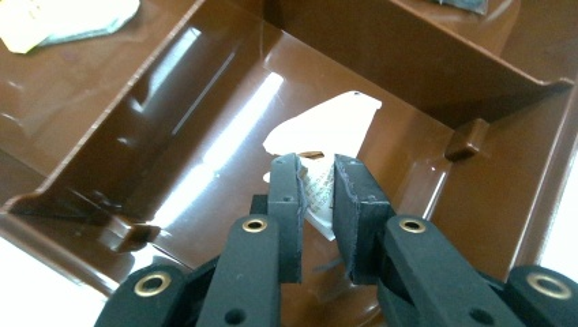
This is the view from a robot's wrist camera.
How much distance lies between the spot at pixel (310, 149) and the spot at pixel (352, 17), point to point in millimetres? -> Around 61 mm.
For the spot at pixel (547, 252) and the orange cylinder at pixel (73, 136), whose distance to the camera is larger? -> I can't find the orange cylinder in this picture.
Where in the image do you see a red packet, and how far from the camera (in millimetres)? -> The camera can't see the red packet from here.
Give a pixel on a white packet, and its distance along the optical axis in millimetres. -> (327, 130), 110 mm
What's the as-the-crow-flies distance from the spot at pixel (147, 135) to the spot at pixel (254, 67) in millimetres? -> Looks like 63 mm.
